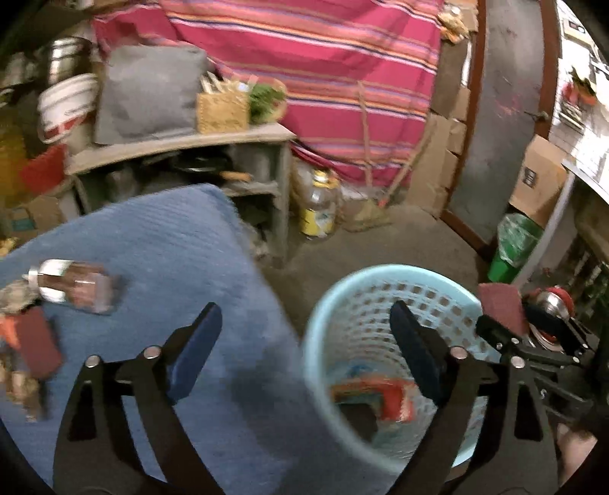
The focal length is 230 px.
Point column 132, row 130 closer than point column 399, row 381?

Nope.

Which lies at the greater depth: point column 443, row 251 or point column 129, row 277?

Point column 443, row 251.

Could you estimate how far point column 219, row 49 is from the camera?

Around 686 millimeters.

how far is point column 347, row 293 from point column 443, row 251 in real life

Around 1193 millimeters.

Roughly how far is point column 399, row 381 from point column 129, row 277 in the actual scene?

Around 427 millimeters.

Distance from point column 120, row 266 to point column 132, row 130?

Around 637 millimeters.

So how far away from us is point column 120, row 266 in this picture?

Around 239 millimeters.

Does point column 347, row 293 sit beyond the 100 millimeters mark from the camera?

Yep.

